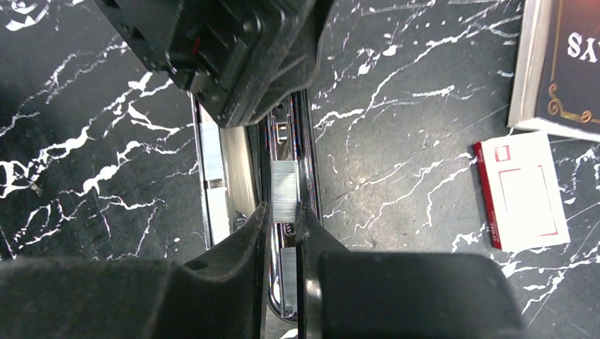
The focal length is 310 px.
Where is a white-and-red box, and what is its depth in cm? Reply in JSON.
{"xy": [517, 172], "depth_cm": 18.5}
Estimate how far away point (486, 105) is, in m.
0.20
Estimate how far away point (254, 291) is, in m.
0.08
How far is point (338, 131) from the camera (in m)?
0.21
